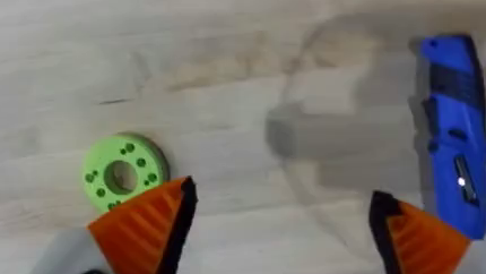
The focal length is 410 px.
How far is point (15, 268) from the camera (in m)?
0.492
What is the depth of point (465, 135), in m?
0.363
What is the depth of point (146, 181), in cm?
43.3
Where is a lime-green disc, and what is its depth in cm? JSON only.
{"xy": [124, 164], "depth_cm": 44.4}
